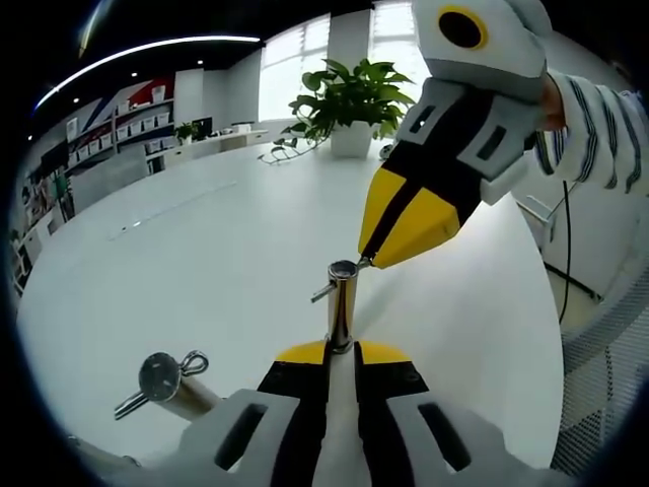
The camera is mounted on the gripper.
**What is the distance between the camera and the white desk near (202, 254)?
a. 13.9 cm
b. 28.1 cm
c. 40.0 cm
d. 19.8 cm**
d

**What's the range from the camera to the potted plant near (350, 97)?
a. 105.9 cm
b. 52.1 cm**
b

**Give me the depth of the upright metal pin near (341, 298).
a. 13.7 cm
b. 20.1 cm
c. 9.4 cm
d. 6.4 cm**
c

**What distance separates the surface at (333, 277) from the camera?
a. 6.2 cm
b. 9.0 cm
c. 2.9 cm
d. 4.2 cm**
b

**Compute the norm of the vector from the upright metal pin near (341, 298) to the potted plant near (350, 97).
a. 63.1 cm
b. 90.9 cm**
a

